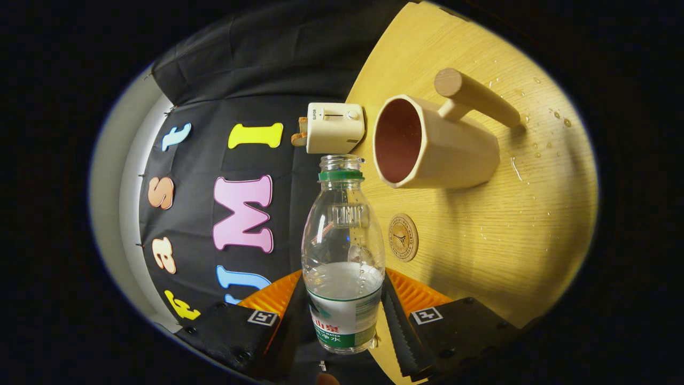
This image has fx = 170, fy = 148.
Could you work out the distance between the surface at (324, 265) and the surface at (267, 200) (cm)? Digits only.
63.4
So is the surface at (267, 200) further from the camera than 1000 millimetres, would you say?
No
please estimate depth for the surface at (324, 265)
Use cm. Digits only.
10.0
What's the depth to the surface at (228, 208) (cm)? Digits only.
61.9
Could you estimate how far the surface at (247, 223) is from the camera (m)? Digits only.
0.622
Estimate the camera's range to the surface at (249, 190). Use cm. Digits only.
65.0
